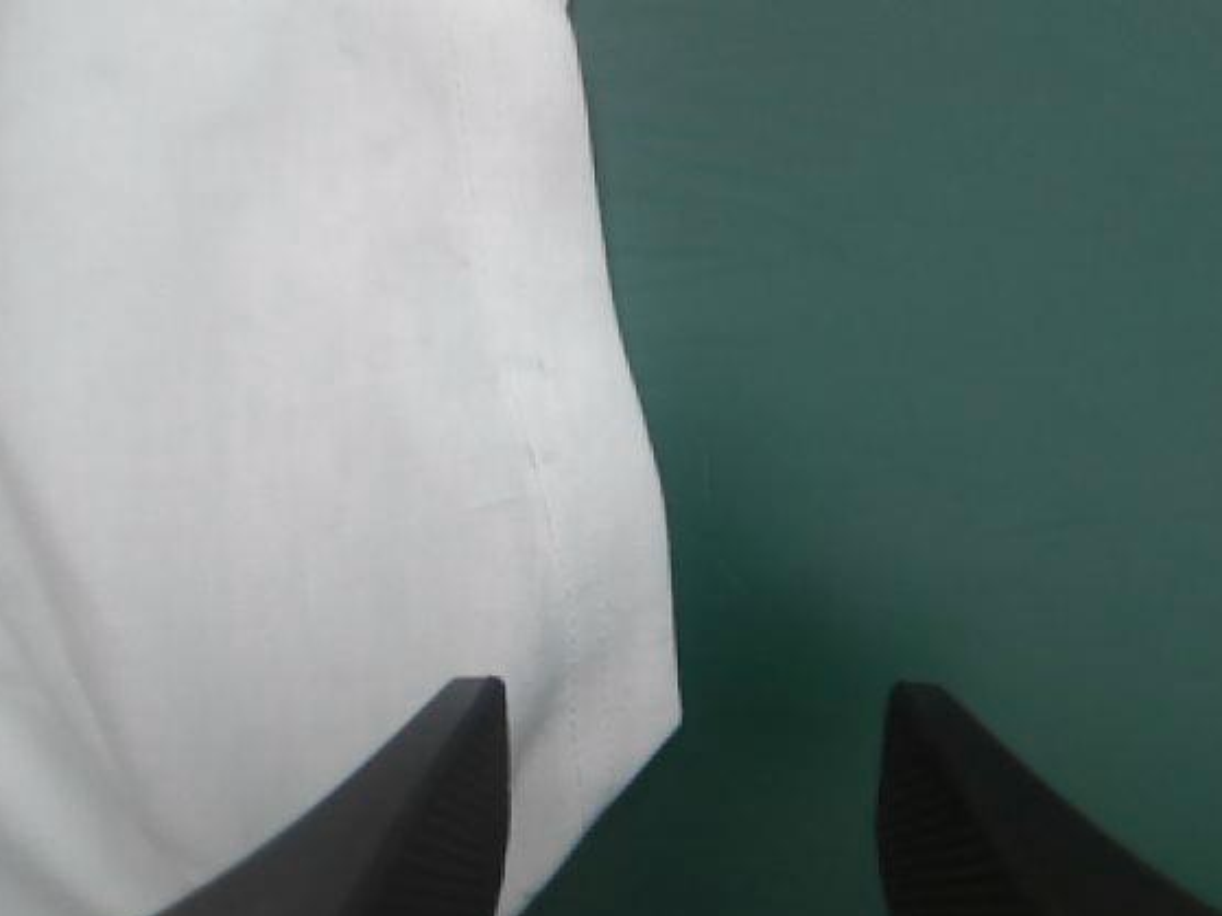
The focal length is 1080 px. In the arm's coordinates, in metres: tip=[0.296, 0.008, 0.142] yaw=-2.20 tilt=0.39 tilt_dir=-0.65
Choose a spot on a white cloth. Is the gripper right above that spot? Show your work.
White cloth: pixel (322, 468)
Going straight down, the gripper lands at: (684, 671)
Offset right in the image ≈ -0.060 m
Offset up in the image ≈ 0.033 m
Image right, in the arm's axes = (cos(yaw), sin(yaw)) = (cos(-2.20), sin(-2.20)) = (-0.589, -0.808)
Image up, in the arm's axes = (-sin(yaw), cos(yaw)) = (0.808, -0.589)
Move = offset right · image right + offset up · image up = -0.060 · (-0.589, -0.808) + 0.033 · (0.808, -0.589) = (0.062, 0.029) m
Target = tip + move = (0.296, 0.008) + (0.062, 0.029) = (0.358, 0.037) m
Distance to move = √(0.062² + 0.029²) = 0.068 m
Lined up (within 0.02 m)? 0.068 ≥ 0.02, so no
